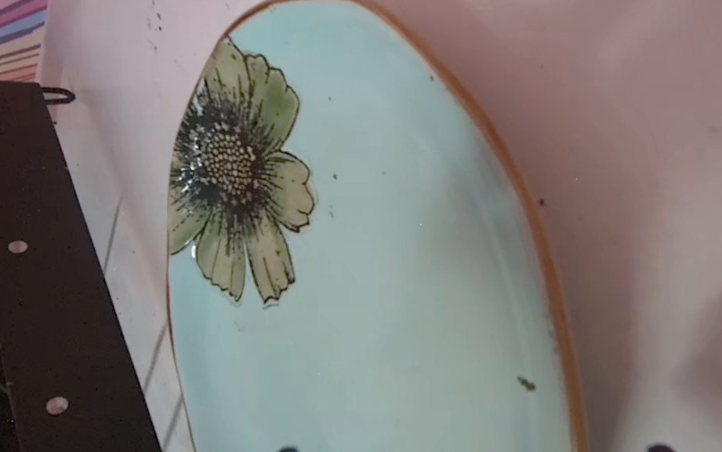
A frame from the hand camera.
Query: Is the surface at (602, 158) at a shallower depth than the surface at (162, 60)? True or false?
Result: true
Query: How far back from the lens is the surface at (308, 431) in centimetres?
Result: 20.8 cm.
Query: Please report the distance between the lens and the surface at (576, 168). Measure in centimetres.
Result: It's 11.1 cm away.
Query: Out of the surface at (276, 41) and the surface at (513, 12), which is closer in?
Result: The closer one is the surface at (513, 12).
Query: Compute the norm of the vector from the surface at (602, 158) to the surface at (162, 60). Measure in centimetres.
Result: Looks like 25.1 cm.
Query: Compute the depth of the surface at (702, 249) in camera coordinates. Measure in centimetres.
Result: 9.3 cm or so.
Query: Measure how far the surface at (513, 12) and the surface at (576, 168) are from each other. Measure in centimetres.
Result: It comes to 3.9 cm.
